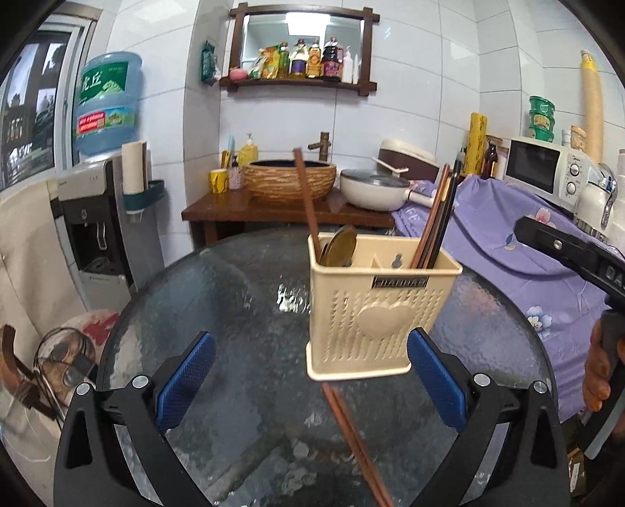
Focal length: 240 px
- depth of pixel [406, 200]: 84.3cm
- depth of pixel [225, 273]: 45.5cm
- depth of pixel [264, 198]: 86.7cm
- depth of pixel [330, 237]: 23.9cm
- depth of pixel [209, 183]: 104.5cm
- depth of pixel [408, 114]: 103.8cm
